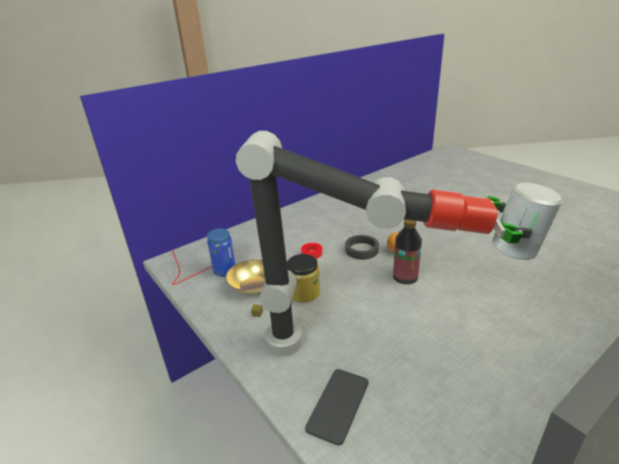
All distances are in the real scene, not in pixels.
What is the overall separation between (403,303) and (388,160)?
1011 millimetres

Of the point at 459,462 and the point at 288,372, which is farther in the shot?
the point at 288,372

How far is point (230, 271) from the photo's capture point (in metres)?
1.133

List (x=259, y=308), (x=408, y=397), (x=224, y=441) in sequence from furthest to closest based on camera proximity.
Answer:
(x=224, y=441) > (x=259, y=308) > (x=408, y=397)

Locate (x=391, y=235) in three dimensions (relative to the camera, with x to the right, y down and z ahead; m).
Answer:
(0.235, 0.010, 1.213)

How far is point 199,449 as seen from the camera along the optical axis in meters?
1.388

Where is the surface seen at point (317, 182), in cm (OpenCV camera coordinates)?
(1.3, -8.1, 69.3)

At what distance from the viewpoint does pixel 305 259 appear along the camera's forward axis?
104.9cm

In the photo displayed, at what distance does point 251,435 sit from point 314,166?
1.095m

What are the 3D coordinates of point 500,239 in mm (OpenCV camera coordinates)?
(319, 12, 709)

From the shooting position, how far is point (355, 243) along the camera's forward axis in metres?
1.282

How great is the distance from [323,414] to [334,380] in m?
0.080

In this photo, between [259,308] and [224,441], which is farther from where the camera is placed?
[224,441]

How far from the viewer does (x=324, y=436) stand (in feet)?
2.429

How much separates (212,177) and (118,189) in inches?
11.54

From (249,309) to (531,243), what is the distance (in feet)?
2.125

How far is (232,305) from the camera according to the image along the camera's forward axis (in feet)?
3.500

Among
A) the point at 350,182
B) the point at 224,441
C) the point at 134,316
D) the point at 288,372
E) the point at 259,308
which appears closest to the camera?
the point at 350,182

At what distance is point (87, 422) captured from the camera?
149.5 centimetres

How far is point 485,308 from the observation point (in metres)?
1.011

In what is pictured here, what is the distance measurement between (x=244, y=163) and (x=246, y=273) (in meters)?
0.519

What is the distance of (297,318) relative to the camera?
3.328 feet
